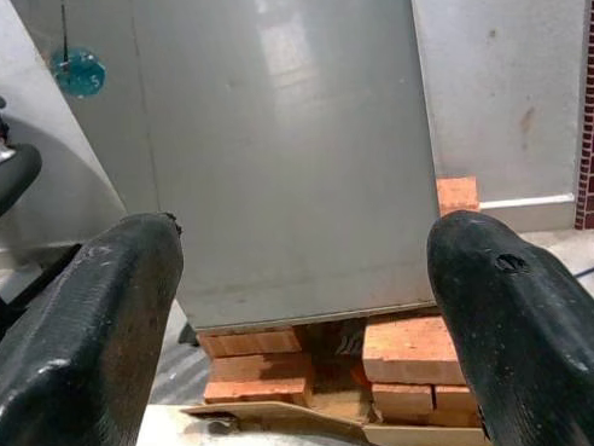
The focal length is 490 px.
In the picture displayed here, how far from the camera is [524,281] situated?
0.070 metres

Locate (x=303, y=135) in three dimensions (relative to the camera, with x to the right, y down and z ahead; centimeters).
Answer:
(0.9, -11.1, 61.7)

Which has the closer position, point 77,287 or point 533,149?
point 77,287

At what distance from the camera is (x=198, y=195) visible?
2.250ft

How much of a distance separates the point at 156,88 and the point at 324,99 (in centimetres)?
20.9

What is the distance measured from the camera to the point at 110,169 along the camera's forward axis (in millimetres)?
676

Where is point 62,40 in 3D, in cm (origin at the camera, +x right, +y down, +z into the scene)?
(-28.3, -22.0, 56.5)

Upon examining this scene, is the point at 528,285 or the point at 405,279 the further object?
the point at 405,279

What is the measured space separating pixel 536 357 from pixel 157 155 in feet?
2.089

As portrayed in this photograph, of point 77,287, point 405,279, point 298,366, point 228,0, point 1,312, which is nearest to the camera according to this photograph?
point 77,287

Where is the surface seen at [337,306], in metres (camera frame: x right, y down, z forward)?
(0.066, 0.136, 0.802)

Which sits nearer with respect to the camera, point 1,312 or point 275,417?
point 275,417

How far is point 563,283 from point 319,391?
93.6 cm

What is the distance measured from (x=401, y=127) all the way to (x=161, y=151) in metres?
0.317

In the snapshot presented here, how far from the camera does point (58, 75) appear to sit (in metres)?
0.595

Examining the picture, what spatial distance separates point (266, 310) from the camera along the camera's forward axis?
818mm

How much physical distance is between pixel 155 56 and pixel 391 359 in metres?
0.549

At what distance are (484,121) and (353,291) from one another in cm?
50.3

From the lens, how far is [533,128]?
1.008 metres

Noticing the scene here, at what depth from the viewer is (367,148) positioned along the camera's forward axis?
622 millimetres

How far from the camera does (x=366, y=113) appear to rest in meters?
0.594

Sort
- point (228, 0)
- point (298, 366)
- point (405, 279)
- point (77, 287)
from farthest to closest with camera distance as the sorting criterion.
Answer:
1. point (298, 366)
2. point (405, 279)
3. point (228, 0)
4. point (77, 287)

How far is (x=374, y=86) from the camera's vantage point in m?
0.572
